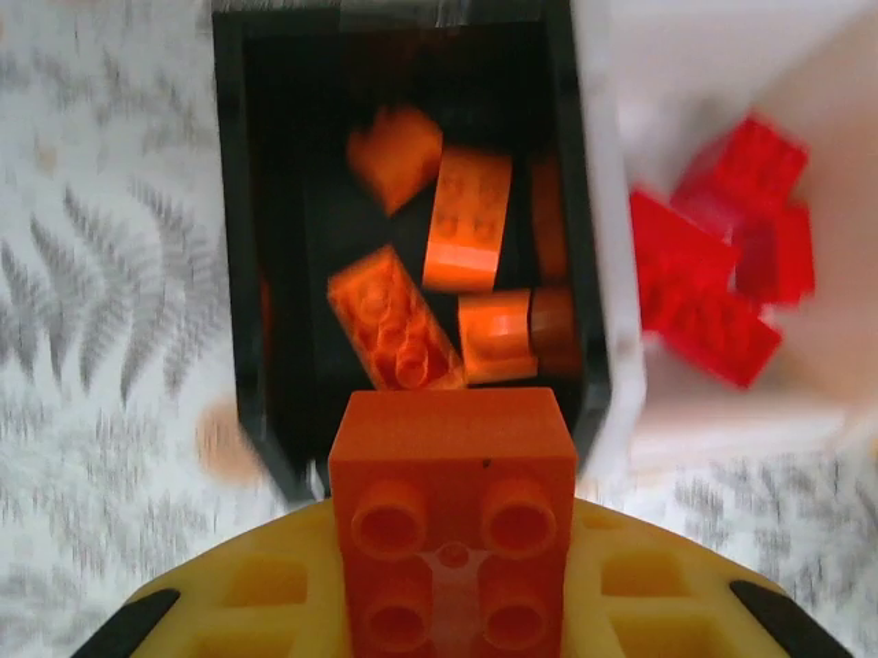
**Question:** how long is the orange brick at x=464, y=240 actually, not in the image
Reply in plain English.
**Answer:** 6.2 centimeters or so.

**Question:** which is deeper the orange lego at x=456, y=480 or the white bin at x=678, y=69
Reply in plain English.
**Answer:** The white bin is deeper.

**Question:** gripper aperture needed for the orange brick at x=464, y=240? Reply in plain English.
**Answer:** The orange brick at x=464, y=240: about 3.1 centimeters.

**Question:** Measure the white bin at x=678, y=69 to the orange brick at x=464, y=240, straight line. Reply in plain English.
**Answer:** Close to 11.4 centimeters.

